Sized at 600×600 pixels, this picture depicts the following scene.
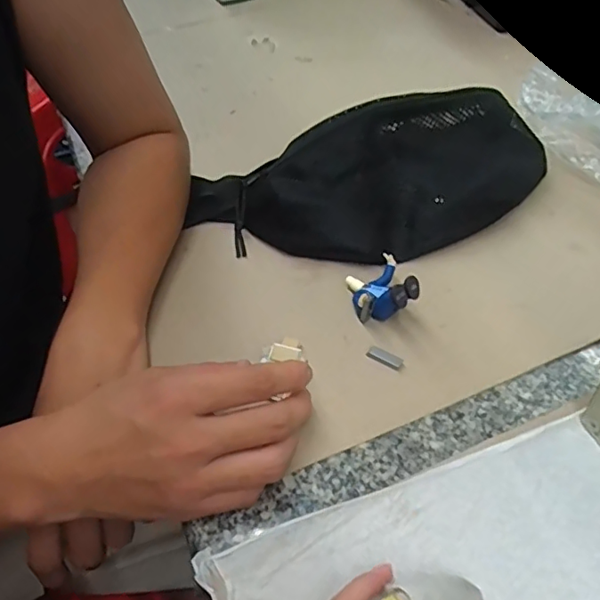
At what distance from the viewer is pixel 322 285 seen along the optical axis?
0.424 meters

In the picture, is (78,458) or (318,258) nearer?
(78,458)

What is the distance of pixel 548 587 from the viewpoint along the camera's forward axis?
0.895ft

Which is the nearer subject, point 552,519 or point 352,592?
point 352,592

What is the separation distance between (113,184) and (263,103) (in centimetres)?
29.7

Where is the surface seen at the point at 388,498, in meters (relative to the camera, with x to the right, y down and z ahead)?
(0.049, 0.109, 0.304)

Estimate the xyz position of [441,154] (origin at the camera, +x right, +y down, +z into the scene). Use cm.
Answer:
(11.8, -12.2, 46.4)

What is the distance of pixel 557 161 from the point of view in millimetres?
495

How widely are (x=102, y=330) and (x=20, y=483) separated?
10.1 cm

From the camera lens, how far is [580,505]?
0.298m

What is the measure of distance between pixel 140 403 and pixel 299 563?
116 millimetres

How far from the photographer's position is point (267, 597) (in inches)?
10.94

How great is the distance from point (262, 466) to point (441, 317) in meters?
0.174

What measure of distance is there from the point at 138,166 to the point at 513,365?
1.010ft

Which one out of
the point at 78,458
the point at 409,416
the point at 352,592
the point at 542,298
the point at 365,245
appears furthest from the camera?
the point at 365,245

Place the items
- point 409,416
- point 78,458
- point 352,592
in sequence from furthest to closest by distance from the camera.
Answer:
point 409,416 → point 78,458 → point 352,592

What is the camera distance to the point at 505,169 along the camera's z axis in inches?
18.80

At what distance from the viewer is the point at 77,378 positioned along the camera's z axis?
342 mm

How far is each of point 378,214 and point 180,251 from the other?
0.555 ft

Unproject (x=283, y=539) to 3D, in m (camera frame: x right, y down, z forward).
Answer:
(-0.009, 0.126, 0.290)

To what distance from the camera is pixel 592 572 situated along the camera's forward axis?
0.275 meters

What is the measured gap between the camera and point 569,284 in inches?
15.83

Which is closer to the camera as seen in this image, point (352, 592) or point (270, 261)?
point (352, 592)
